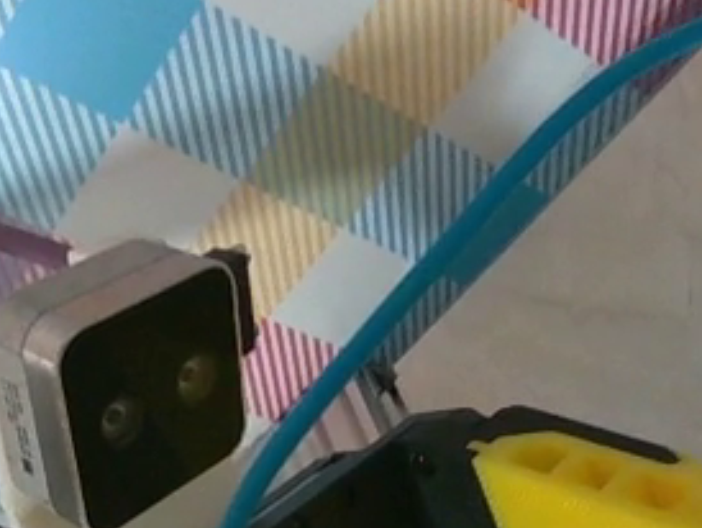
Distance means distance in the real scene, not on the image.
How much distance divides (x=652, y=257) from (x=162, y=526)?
0.45 m

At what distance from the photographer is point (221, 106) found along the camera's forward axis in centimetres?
60.1

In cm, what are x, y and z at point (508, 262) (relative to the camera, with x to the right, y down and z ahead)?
(9.8, 0.0, 67.4)

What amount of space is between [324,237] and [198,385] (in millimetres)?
513

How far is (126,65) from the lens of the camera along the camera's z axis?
1.855 ft

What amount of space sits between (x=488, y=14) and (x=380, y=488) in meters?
0.45

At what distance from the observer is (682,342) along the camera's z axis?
0.56 metres

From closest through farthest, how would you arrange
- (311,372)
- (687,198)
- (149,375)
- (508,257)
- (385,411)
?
(149,375) < (687,198) < (508,257) < (385,411) < (311,372)

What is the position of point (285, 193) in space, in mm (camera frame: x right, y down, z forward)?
(-44, -45, 656)

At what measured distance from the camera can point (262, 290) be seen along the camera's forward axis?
0.70m

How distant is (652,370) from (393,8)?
246mm

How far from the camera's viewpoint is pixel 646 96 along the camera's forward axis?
0.67 m

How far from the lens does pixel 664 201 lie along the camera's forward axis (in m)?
0.60

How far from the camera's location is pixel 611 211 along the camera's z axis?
62.8 centimetres

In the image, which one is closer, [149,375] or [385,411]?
[149,375]

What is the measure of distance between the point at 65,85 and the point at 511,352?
0.31 meters

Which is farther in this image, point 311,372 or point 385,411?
point 311,372

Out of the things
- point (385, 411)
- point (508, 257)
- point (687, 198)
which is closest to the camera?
point (687, 198)

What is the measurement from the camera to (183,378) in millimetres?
176

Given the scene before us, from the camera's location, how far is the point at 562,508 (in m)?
0.20

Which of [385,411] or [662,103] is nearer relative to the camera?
[662,103]

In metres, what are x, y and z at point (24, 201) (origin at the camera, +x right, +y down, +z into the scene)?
(-0.199, -0.039, 0.596)

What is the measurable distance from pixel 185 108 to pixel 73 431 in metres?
0.46
